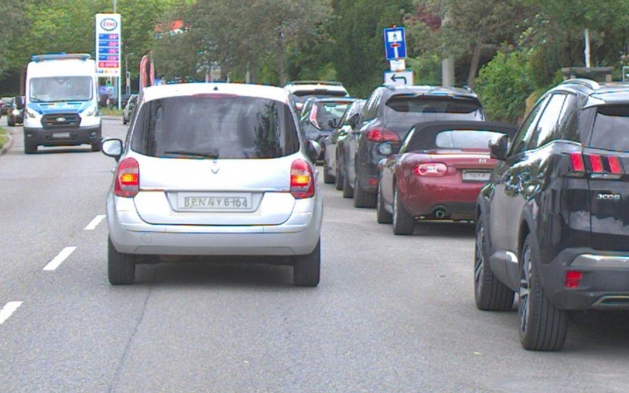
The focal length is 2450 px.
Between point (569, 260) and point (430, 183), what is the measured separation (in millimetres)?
11934

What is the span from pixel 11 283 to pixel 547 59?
45022 millimetres

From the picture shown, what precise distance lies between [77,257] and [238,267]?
13.2 feet

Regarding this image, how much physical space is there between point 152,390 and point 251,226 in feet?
17.9

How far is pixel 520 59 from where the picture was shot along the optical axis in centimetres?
6409

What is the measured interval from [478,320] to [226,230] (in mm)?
2215

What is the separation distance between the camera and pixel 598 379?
1352 cm

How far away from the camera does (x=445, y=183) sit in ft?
84.4

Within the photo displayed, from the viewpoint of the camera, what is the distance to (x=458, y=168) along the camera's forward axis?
84.1ft

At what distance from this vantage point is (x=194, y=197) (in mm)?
18030

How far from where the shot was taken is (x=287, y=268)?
18841 millimetres

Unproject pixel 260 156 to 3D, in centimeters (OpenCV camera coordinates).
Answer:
(-40, -29, 1810)

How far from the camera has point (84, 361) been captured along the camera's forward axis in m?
13.8

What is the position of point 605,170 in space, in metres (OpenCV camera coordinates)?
(1.66, -0.15, 14.11)

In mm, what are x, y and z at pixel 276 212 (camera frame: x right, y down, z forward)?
(-275, 122, 18013)

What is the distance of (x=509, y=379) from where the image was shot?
43.8 feet

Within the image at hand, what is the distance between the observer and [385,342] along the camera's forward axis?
49.8 feet
